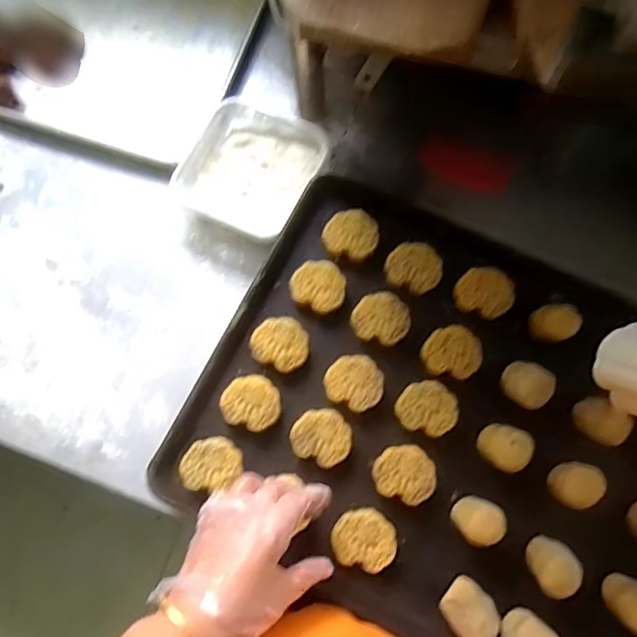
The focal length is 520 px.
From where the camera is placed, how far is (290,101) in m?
0.732

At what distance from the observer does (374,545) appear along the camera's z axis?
1.665 feet

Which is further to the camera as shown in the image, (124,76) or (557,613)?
(124,76)

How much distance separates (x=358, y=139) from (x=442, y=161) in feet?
0.380

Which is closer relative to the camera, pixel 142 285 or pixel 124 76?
pixel 142 285

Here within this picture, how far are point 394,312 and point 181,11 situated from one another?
0.558 meters

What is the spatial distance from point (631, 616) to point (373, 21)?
544 millimetres

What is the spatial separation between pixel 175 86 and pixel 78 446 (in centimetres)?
48.9

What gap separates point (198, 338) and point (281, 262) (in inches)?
5.99

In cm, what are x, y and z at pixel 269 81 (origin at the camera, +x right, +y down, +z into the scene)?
(-6.8, -33.0, 73.0)

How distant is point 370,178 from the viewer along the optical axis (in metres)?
0.683

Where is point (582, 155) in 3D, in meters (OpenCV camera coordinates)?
(0.315, -0.194, 0.626)

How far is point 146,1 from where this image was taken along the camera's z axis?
2.546 ft

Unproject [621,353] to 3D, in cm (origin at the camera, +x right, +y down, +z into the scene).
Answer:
(21.3, 2.5, 36.9)

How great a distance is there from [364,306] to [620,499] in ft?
1.058

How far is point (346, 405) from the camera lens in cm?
54.6

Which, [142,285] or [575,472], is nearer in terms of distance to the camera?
[575,472]

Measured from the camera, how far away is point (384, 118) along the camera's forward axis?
0.698m

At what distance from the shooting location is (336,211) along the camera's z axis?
0.610m

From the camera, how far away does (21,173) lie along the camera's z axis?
699mm

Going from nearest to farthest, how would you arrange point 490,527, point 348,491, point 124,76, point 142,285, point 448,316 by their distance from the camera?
point 490,527, point 348,491, point 448,316, point 142,285, point 124,76

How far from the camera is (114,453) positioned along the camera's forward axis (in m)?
0.611

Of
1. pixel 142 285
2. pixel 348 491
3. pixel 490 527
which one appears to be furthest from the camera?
pixel 142 285
